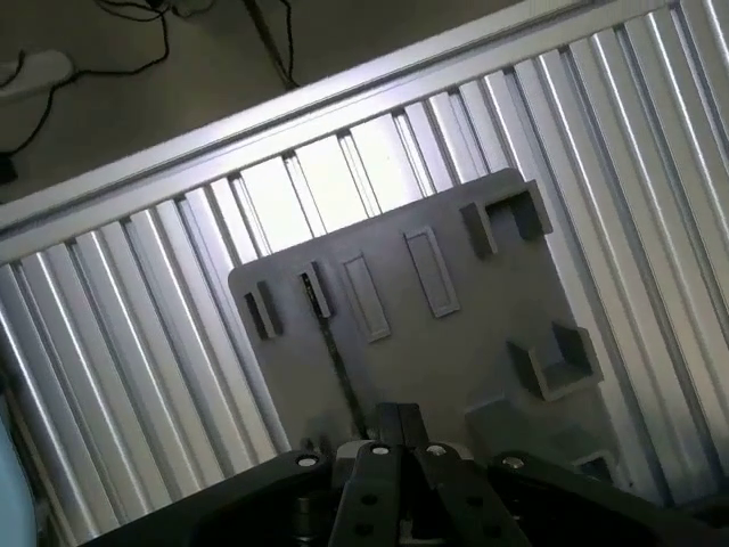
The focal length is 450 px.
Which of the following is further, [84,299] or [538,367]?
[84,299]

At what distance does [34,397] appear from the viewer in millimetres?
305

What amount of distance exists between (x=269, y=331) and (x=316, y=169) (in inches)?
4.42

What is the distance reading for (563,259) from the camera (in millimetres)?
303

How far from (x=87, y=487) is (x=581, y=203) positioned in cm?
39.2

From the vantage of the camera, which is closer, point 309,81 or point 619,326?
point 619,326

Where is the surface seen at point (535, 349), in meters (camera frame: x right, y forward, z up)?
(0.115, 0.298, -0.047)

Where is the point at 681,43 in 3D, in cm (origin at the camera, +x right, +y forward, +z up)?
(21.8, 30.4, 16.1)

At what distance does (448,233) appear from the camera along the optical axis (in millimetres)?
295

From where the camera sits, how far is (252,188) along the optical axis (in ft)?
0.992

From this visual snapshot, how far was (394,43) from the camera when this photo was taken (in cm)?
111.7

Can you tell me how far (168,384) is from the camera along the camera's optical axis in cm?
30.6

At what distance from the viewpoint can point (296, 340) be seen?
0.296 meters

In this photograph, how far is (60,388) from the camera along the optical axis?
12.00 inches

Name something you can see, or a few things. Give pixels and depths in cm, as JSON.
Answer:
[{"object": "grey tray", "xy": [456, 365], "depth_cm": 29.7}]

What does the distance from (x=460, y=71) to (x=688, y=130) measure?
16.3 cm

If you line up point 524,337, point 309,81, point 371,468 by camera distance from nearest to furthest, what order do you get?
1. point 371,468
2. point 524,337
3. point 309,81

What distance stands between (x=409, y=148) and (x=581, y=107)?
0.407 feet
